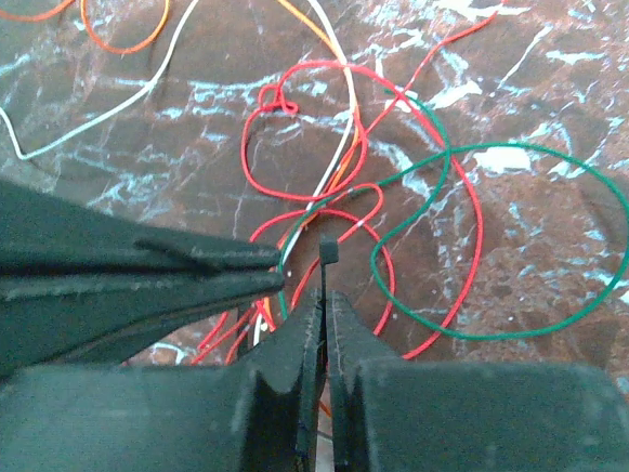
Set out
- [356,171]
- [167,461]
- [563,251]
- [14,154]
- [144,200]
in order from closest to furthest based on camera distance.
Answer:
[167,461]
[563,251]
[356,171]
[144,200]
[14,154]

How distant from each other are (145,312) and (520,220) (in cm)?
14.0

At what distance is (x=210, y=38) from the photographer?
24.9 centimetres

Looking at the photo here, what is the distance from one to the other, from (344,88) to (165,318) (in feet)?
0.517

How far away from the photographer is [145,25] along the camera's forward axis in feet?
0.885

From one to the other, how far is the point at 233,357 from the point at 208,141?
0.364ft

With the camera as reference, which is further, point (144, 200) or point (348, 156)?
point (144, 200)

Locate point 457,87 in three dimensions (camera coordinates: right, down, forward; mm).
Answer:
(65, -67, 191)

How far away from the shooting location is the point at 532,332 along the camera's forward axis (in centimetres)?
14.7

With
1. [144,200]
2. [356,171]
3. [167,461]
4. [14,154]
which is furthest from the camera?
[14,154]

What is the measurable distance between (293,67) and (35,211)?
176 millimetres

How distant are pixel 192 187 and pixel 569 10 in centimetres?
19.4

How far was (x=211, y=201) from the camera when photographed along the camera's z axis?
20.7 centimetres

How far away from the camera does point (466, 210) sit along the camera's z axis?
6.68 inches

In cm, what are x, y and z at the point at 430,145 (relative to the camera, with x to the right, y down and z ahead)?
(5.1, -3.9, 18.5)

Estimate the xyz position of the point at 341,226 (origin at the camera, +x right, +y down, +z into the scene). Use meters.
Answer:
(0.012, -0.004, 0.183)

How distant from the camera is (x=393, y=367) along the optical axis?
0.033 m

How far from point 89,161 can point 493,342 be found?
22.6cm

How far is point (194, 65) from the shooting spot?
24.4cm

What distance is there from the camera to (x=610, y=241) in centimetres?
15.0

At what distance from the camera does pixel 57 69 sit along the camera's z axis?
28.0 centimetres

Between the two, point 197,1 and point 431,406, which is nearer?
point 431,406
